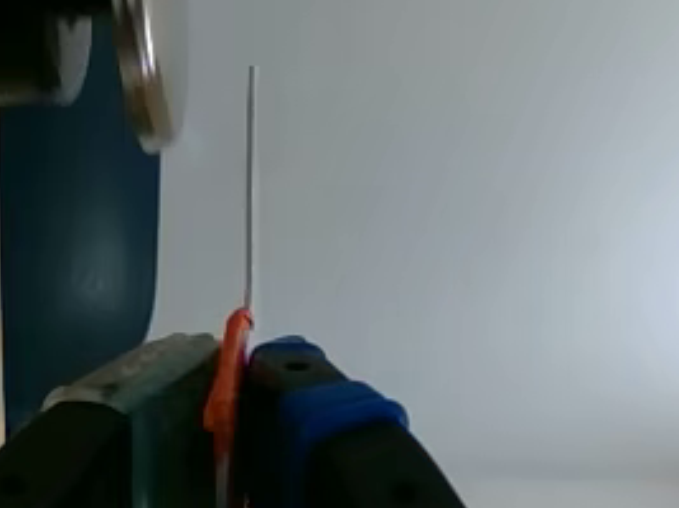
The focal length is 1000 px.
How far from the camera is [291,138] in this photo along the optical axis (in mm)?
1544

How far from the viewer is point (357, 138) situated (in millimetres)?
1543

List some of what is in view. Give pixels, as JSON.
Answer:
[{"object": "paddle", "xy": [253, 199]}]

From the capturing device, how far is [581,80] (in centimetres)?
143.4

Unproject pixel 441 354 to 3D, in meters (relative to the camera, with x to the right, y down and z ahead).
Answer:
(0.216, 0.216, 2.115)

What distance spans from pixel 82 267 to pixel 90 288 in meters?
0.013

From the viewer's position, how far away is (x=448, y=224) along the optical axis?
1.725 metres

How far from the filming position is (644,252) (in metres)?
1.783

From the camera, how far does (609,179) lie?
1.611 meters

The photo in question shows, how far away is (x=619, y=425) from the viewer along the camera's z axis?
2401 mm

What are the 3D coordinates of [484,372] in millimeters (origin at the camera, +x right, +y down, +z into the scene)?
(318, 262, 2183)

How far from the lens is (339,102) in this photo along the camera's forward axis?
1.480 m

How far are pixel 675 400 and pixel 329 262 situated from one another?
973 mm

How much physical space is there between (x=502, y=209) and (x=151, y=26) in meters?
1.585

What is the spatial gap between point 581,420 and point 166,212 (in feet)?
3.993
